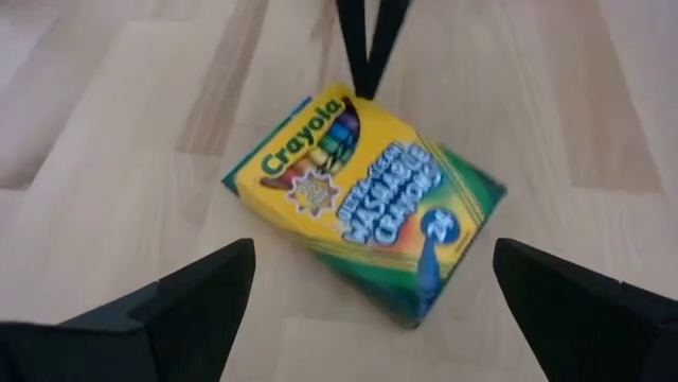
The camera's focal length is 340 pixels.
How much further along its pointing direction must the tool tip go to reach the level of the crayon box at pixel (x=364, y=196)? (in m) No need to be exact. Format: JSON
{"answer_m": 0.04}
